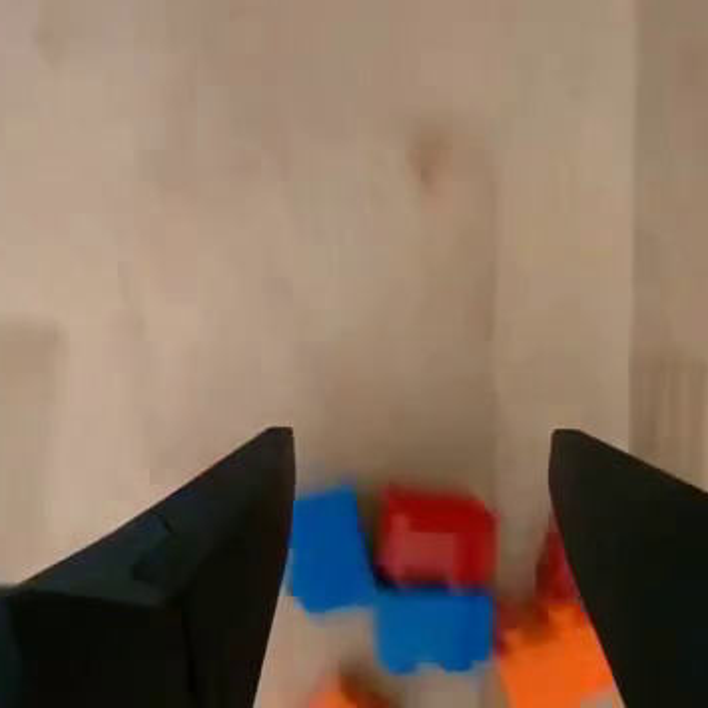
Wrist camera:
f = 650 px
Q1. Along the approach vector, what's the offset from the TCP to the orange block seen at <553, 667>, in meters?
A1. Roughly 0.064 meters.

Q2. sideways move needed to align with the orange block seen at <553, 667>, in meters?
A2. Estimate: 0.051 meters to the right.

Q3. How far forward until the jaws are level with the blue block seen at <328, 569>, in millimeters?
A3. 65 millimeters or so.

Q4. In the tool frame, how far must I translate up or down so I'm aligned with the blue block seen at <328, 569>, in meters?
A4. It's 0.073 meters down.

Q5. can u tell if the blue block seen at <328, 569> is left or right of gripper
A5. Left, judging by the image.

